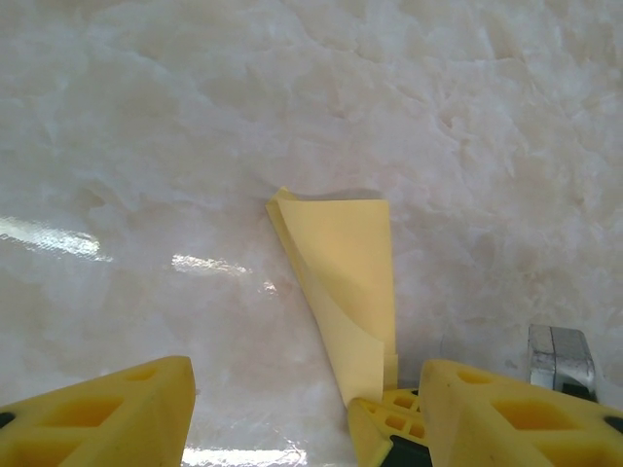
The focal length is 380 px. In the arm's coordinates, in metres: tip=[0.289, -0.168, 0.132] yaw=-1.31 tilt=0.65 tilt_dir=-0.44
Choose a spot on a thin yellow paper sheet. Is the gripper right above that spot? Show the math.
Thin yellow paper sheet: at (336, 242)
Spot straight below the gripper: (206, 307)
Gap right in the image ≈ 0.076 m
Gap up in the image ≈ 0.035 m
Image right, in the arm's axes = (cos(yaw), sin(yaw)) = (cos(-1.31), sin(-1.31)) = (0.258, -0.966)
Image up, in the arm's axes = (-sin(yaw), cos(yaw)) = (0.966, 0.258)
Move = gap right × image right + gap up × image up = 0.076 × (0.258, -0.966) + 0.035 × (0.966, 0.258) = (0.053, -0.064) m
Target = tip + move = (0.289, -0.168) + (0.053, -0.064) = (0.342, -0.232) m
Length of the move = √(0.053² + (-0.064)²) = 0.083 m
Lined up (within 0.02 m)? 0.083 ≥ 0.02, so no
